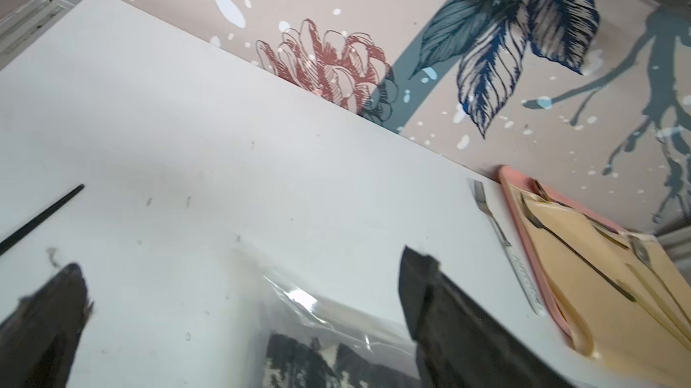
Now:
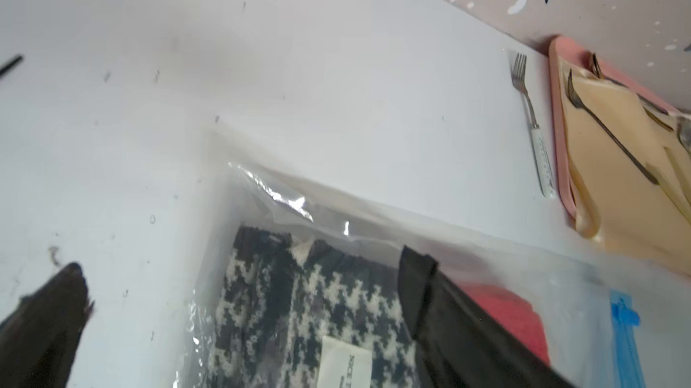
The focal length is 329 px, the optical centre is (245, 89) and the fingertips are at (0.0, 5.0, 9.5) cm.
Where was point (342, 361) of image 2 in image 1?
out of view
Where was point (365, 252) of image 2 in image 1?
[386, 361]
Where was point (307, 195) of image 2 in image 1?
[324, 309]
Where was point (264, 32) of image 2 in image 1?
[271, 166]
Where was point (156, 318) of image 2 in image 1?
out of view
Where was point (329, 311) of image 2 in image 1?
out of view
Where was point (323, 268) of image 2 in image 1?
[351, 376]
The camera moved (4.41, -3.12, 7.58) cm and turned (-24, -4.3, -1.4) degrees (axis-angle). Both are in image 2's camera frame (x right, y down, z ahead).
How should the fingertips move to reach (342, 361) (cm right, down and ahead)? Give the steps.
In image 1: out of view, so can't triangulate
Estimated depth ≈ 22.9 cm
Right of the camera ≈ 6.8 cm
Down from the camera ≈ 17.8 cm
Offset = (right, down, depth) − fingertips = (6.8, 17.8, 22.9) − (0.0, 5.0, 9.5) = (6.8, 12.8, 13.4) cm
Between the fingers? no
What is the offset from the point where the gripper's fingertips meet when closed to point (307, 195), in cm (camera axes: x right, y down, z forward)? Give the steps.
In image 1: (324, 309)
Lens distortion: small, but non-square pixels can throw off triangulation
Estimated depth ≈ 30.2 cm
Right of the camera ≈ 5.8 cm
Down from the camera ≈ 9.1 cm
Offset = (right, down, depth) − fingertips = (5.8, 9.1, 30.2) − (0.0, 5.0, 9.5) = (5.8, 4.1, 20.7) cm
Between the fingers? no
